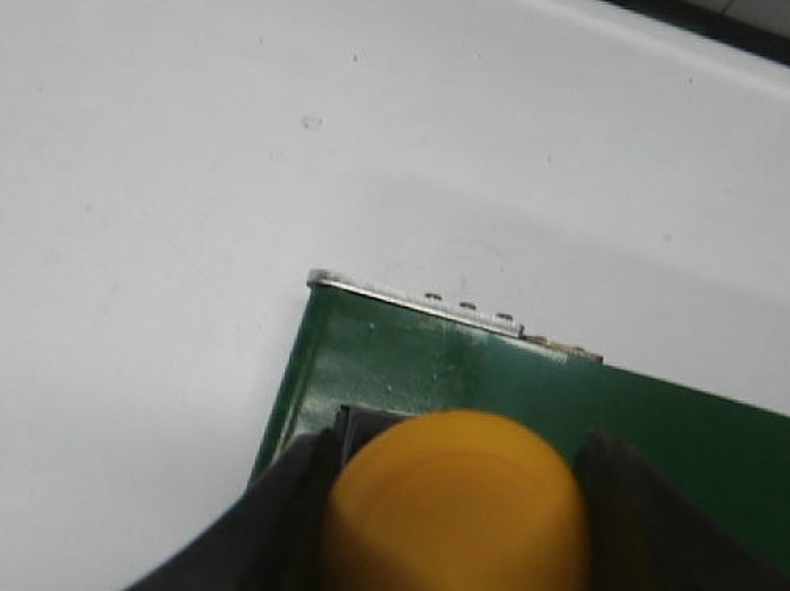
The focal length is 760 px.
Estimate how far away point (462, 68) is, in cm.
37.9
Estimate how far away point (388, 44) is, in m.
0.37
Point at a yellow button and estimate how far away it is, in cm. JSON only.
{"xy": [457, 558], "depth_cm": 10.4}
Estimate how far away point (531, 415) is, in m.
0.28
